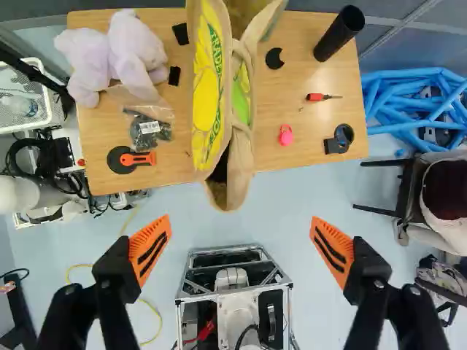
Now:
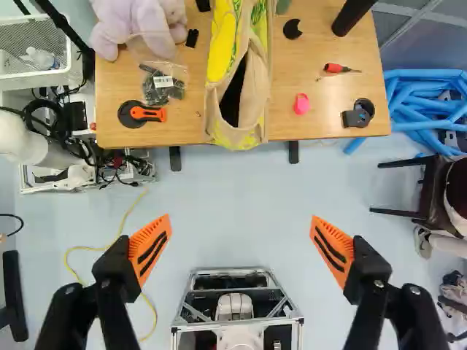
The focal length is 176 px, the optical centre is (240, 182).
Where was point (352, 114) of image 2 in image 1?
[332, 142]
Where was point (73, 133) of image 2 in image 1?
[61, 170]
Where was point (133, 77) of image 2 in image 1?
[118, 122]
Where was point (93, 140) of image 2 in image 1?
[82, 174]
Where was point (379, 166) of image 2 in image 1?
[361, 165]
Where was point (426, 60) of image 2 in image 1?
[408, 61]
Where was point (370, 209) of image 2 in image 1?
[353, 206]
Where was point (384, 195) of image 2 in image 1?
[367, 192]
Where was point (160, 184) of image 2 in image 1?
[153, 197]
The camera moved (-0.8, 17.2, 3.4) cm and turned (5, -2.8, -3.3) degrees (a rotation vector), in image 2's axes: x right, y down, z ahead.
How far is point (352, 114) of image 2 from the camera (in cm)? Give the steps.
Match in image 1: (332, 142)
Lens distortion: small
With the camera's turn undone = (332, 142) rotated by (-5, 2.8, 3.3) degrees = (344, 163)
Parallax in y = 163 − 114 = 49 px
Pixels from centre = 163 − 182 = -19 px
Depth = (focal length × move down − pixels from centre × move ahead) ÷ parallax = (176 × 17.2 − (-19) × 3.4) ÷ 49 = (3027.2 − (-64.6)) ÷ 49 = 3091.8 ÷ 49 = 63.1 cm
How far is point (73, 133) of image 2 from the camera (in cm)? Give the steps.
Match in image 1: (61, 170)
Lens distortion: too large to triangulate
Estimated depth ≈ 68.4 cm
